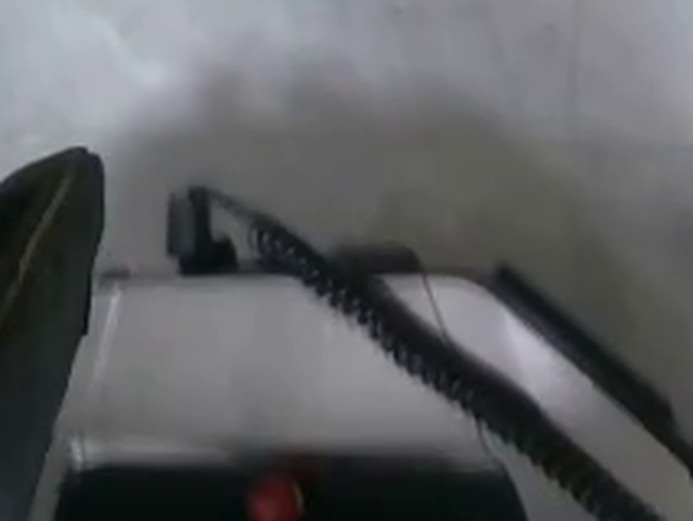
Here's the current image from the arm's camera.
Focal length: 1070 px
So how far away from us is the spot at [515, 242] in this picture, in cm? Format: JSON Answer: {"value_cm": 77.8}
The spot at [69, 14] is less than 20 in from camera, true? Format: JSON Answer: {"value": false}
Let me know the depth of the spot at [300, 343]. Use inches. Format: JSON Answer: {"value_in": 22.5}
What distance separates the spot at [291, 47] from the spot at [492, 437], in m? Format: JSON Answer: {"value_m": 0.409}
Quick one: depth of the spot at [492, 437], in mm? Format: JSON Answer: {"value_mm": 541}
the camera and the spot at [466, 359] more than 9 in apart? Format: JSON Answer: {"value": true}
